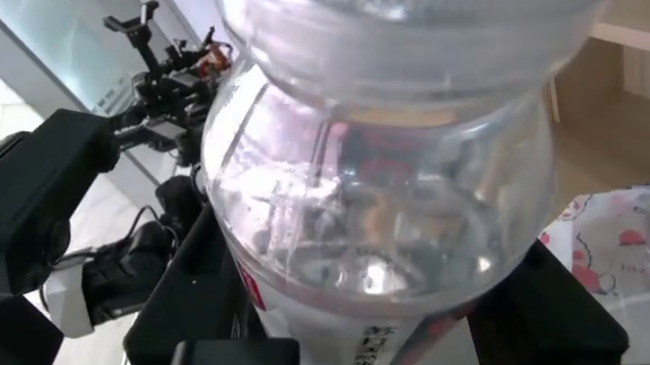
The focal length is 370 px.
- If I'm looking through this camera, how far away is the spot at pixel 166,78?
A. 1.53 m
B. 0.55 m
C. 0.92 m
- A
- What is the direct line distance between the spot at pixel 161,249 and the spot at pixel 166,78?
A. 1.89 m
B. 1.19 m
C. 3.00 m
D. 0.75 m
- B
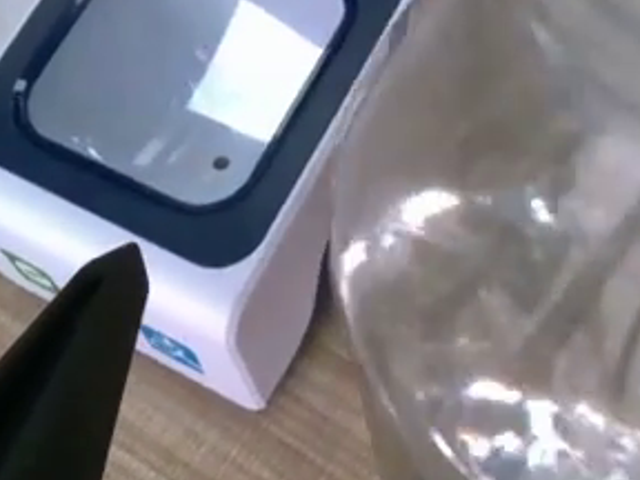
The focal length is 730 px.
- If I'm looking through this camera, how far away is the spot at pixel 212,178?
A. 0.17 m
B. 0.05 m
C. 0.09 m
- A
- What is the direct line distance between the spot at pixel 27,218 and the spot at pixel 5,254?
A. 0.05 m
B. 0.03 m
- B
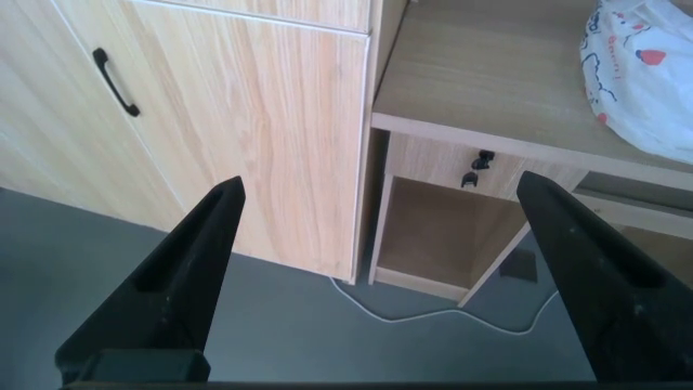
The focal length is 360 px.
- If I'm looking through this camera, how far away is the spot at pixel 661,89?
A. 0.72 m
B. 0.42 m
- B
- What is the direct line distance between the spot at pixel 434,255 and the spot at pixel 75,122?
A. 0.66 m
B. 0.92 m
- B
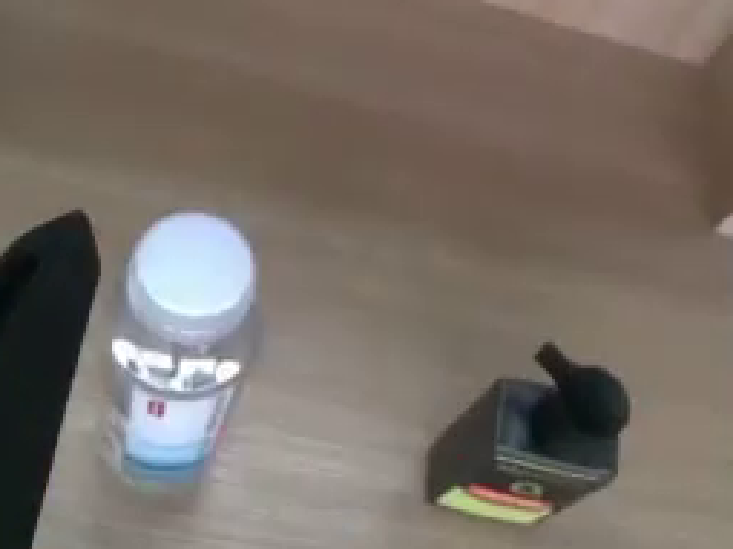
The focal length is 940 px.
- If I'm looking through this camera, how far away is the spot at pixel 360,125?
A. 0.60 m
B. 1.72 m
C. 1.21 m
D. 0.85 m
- A
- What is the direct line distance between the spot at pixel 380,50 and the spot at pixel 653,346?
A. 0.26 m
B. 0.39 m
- A
